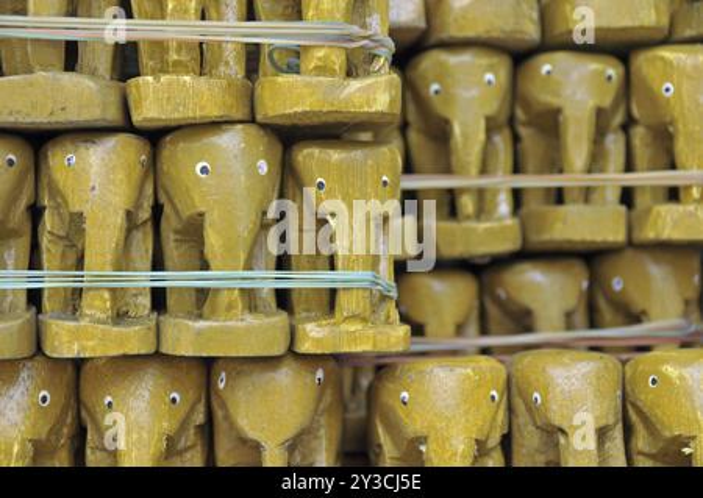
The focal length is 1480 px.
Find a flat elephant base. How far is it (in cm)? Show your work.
Pixel: (328, 100)
Edge pixels: (255, 102), (400, 100)
Size in pixels = √((400 − 255)² + (102 − 100)²) = 145 px
True size ≈ 6.1 cm
Distance = focal length × true size / size in pixels = 1480 × 6.1 / 145 = 62.3 cm
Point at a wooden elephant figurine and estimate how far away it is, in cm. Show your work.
Pixel: (205, 239)
Edge pixels: (216, 125), (224, 355)
Size in pixels = √((224 − 216)² + (355 − 125)²) = 230 px
True size ≈ 9.8 cm
Distance = focal length × true size / size in pixels = 1480 × 9.8 / 230 = 63.1 cm
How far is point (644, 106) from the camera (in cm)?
71.9
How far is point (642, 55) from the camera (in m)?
0.713
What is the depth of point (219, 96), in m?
0.625
